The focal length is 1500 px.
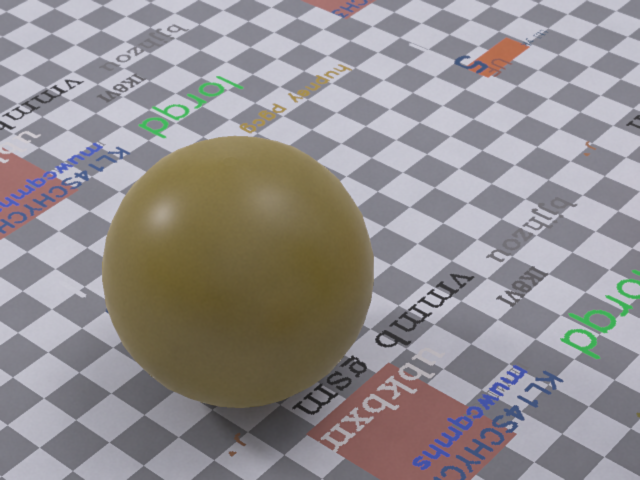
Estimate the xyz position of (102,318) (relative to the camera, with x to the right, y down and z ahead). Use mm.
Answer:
(-64, 23, 442)

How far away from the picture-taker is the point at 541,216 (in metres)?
0.474

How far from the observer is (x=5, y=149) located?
0.509 meters

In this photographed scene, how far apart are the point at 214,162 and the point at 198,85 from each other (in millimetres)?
164

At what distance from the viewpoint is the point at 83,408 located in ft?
1.355

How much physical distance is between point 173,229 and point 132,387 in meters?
0.068

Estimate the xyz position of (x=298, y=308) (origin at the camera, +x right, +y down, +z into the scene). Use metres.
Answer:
(-0.005, 0.017, 0.369)

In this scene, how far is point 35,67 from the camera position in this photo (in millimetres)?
549

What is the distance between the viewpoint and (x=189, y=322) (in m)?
0.368

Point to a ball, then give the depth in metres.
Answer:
(238,271), 0.364 metres

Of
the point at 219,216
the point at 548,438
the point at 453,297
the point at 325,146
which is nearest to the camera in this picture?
the point at 219,216

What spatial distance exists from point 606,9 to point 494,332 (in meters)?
0.190

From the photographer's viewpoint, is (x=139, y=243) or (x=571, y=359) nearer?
(x=139, y=243)

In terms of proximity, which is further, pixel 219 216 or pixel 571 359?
pixel 571 359

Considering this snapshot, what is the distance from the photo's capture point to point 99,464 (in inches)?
15.61

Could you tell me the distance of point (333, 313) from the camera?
377mm

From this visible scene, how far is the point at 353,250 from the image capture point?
0.382 m

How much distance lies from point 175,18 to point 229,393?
0.760 ft
